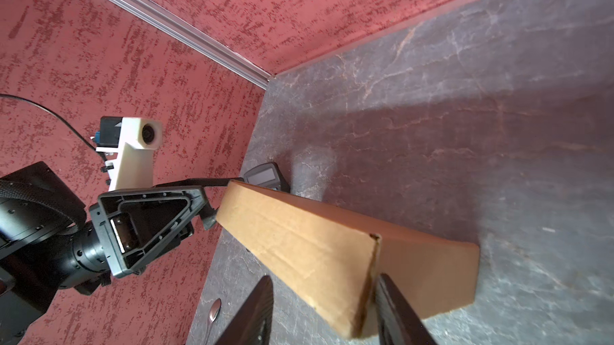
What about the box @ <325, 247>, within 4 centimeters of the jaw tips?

yep

